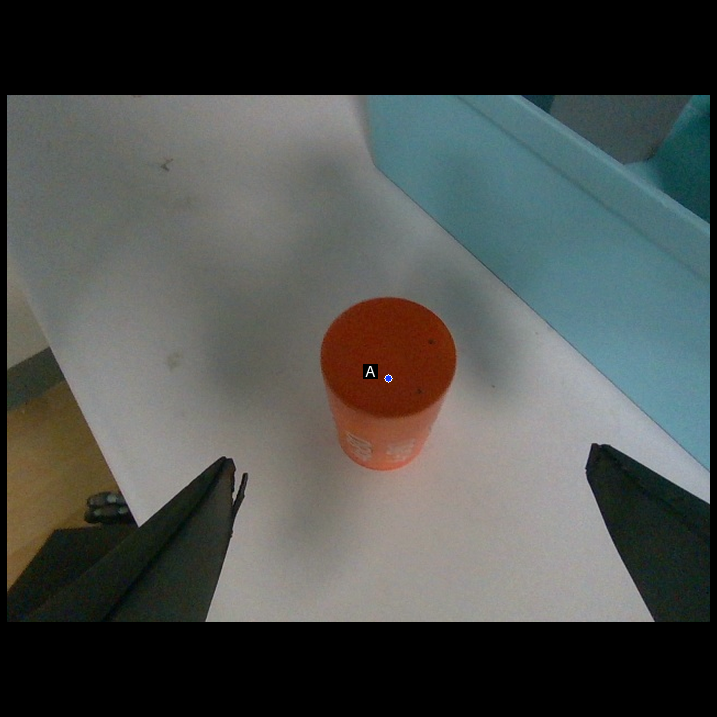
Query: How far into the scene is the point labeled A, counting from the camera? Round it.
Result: 0.14 m.
